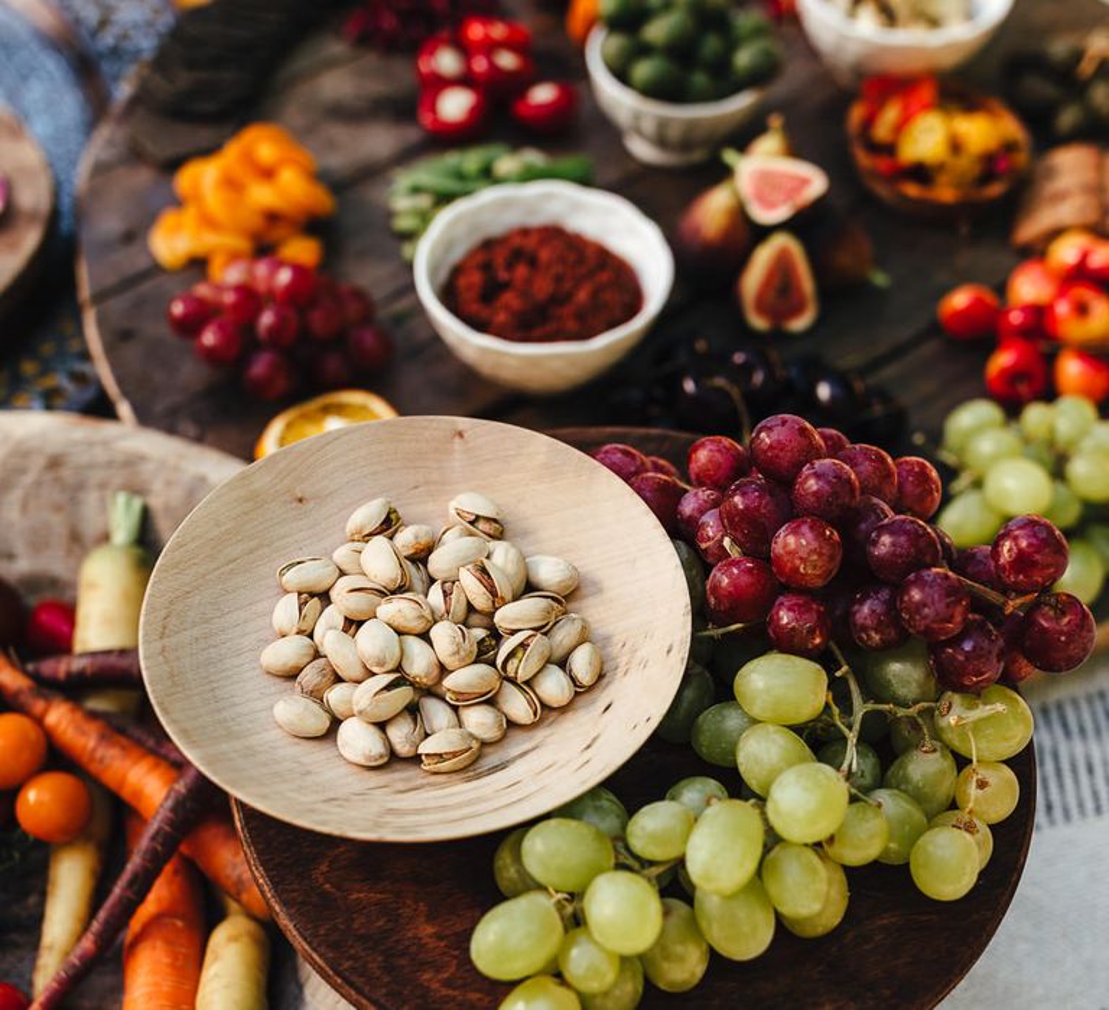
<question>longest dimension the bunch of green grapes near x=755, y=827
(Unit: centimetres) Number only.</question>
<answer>18</answer>
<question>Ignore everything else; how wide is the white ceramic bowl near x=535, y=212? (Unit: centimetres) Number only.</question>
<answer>12</answer>
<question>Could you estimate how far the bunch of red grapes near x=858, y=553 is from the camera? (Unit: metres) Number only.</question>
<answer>0.51</answer>
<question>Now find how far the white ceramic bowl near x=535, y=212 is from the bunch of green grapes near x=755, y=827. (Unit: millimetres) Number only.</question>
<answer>382</answer>
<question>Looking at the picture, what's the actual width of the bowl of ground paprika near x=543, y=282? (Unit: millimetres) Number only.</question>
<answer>116</answer>
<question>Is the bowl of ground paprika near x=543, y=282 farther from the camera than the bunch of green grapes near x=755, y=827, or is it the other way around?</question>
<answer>bowl of ground paprika</answer>
